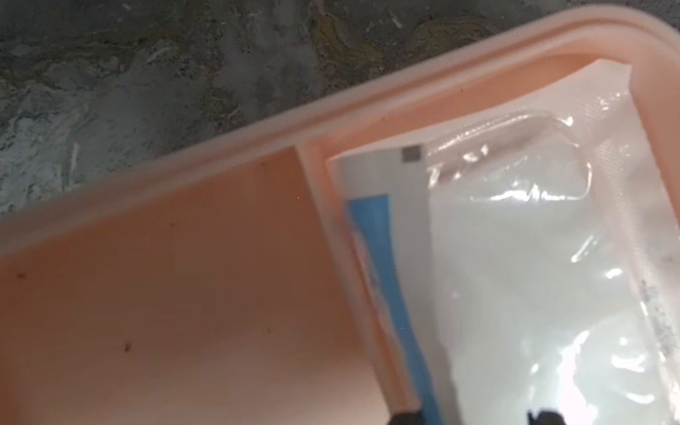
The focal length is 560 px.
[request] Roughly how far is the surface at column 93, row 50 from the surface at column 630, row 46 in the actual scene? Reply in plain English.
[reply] approx 19.9 centimetres
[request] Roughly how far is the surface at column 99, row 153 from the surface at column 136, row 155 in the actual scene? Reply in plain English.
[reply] approx 1.3 centimetres
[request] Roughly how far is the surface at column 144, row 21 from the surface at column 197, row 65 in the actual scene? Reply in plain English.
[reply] approx 2.4 centimetres
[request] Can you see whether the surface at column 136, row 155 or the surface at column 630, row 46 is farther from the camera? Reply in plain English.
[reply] The farther one is the surface at column 136, row 155.
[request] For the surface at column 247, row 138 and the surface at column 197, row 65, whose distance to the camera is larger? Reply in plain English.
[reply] The surface at column 197, row 65.
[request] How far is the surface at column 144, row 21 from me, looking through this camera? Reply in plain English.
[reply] The depth is 22.9 centimetres.
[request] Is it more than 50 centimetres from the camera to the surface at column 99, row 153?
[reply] nope
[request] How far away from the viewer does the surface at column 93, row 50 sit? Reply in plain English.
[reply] Close to 23.3 centimetres.
